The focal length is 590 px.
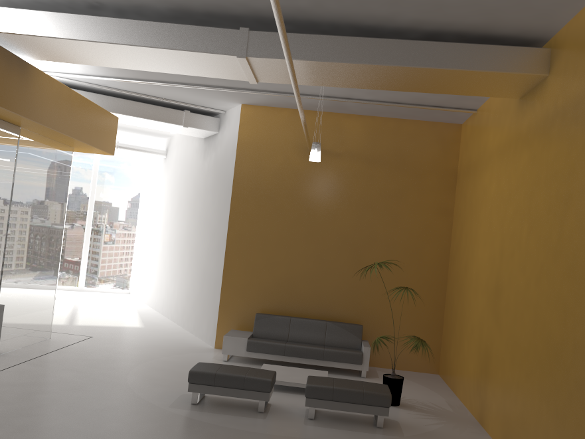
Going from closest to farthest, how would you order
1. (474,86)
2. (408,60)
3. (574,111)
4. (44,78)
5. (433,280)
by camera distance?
(574,111), (408,60), (474,86), (44,78), (433,280)

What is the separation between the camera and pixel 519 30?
615 centimetres

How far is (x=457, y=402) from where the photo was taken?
8.52 metres

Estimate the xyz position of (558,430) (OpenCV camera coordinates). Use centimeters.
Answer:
(229, 181, 504)

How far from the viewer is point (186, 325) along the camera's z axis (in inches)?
487

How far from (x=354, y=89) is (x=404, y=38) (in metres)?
2.39

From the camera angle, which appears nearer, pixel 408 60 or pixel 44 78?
pixel 408 60

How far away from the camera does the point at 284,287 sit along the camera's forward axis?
10.7 meters

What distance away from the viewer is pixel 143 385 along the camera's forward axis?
768cm

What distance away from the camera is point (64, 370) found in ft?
26.4

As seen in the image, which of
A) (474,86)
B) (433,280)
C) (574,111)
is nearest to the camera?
(574,111)

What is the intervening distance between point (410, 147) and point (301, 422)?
567 centimetres

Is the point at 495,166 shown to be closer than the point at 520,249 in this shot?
No

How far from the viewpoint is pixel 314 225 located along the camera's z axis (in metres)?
10.7

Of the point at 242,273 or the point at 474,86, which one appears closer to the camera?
the point at 474,86

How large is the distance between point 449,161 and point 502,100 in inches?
104

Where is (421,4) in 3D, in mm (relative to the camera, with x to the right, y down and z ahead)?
(1272, -2112, 5765)

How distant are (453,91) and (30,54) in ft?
17.3

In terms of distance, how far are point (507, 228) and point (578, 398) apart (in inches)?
110

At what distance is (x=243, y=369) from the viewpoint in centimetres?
730

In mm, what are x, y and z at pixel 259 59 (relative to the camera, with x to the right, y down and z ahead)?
(-366, -1765, 6501)

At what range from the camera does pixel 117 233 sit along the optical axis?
701 inches

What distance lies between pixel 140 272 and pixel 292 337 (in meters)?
8.16
